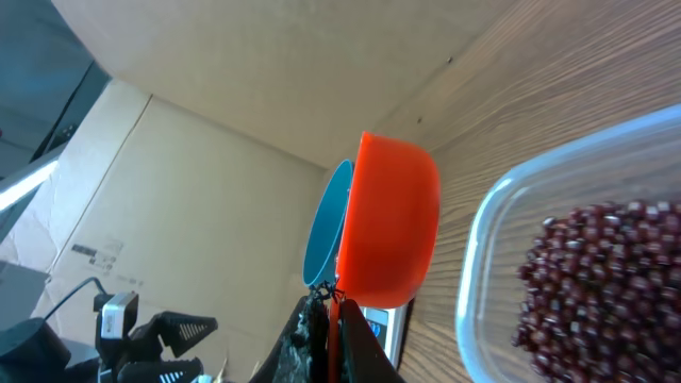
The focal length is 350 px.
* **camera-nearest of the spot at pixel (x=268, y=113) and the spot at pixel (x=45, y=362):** spot at pixel (x=45, y=362)
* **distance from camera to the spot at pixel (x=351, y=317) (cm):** 8
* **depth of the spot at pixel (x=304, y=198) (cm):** 124
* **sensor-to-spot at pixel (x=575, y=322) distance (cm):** 16
